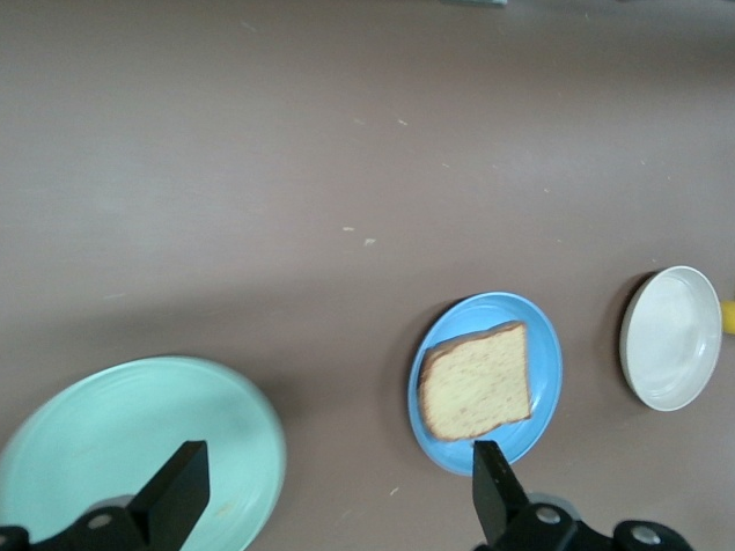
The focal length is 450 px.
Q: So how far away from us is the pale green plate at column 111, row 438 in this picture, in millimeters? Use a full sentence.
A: The pale green plate at column 111, row 438 lies at roughly 349 mm from the camera.
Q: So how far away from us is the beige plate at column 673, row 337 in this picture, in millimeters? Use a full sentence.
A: The beige plate at column 673, row 337 lies at roughly 620 mm from the camera.
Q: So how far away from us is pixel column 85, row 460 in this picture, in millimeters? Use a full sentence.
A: Pixel column 85, row 460 lies at roughly 343 mm from the camera.
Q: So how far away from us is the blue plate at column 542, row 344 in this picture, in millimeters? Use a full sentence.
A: The blue plate at column 542, row 344 lies at roughly 503 mm from the camera.
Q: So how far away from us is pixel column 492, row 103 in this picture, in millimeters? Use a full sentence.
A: Pixel column 492, row 103 lies at roughly 478 mm from the camera.
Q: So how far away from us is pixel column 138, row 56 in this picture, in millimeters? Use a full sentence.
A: Pixel column 138, row 56 lies at roughly 345 mm from the camera.
